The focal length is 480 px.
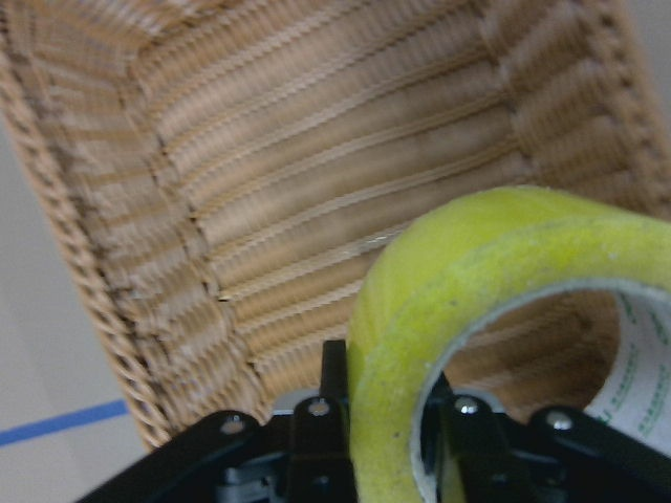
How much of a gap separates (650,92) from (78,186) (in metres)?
0.239

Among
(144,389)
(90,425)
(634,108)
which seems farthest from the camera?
(90,425)

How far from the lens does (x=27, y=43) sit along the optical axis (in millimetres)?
215

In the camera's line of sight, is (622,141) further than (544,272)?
Yes

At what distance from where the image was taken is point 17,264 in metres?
0.286

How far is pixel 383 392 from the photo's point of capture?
12.0 centimetres

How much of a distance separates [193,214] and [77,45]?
98 millimetres

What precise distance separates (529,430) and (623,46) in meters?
0.151

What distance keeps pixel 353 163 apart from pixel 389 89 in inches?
1.63

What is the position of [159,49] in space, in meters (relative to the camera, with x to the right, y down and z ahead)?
(-0.097, -0.108, 0.260)

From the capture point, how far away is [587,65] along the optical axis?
0.634 ft

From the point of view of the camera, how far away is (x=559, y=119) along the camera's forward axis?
218mm

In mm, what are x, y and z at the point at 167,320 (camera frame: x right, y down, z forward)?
(-83, 33, 233)

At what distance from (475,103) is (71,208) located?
0.195 meters

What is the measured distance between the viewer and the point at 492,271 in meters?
0.112

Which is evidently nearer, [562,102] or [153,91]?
[562,102]

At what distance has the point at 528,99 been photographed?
0.231 meters

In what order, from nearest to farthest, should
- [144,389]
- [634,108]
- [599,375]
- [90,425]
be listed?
[634,108], [144,389], [599,375], [90,425]

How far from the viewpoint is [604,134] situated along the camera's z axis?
0.197 m

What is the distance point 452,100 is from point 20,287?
0.268 m

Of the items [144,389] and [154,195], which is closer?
[144,389]

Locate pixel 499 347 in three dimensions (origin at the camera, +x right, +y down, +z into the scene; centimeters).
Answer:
(8.1, 4.9, 24.8)

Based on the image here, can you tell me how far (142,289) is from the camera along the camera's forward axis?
0.227 meters
